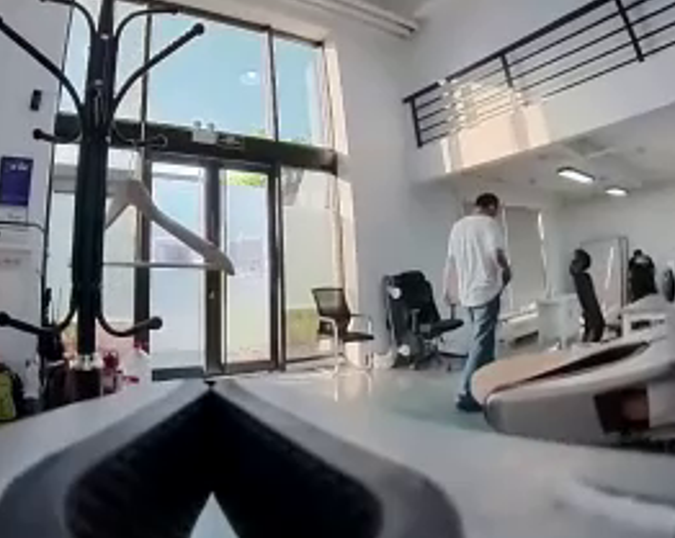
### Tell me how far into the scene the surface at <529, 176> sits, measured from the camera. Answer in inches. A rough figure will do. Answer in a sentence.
In camera coordinates, the surface at <529, 176> has a depth of 220 inches.

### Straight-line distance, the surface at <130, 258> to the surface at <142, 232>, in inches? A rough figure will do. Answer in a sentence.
The estimated distance from the surface at <142, 232> to the surface at <130, 258> is 11 inches.

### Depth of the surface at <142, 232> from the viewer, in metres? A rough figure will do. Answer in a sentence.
In this image, the depth of the surface at <142, 232> is roughly 3.41 metres.

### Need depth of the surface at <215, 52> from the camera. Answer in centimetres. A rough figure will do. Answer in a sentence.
The z-distance from the camera to the surface at <215, 52> is 393 centimetres.

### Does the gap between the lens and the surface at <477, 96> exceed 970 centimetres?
no

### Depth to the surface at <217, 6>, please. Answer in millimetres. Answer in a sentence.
The surface at <217, 6> is at a depth of 3795 millimetres.

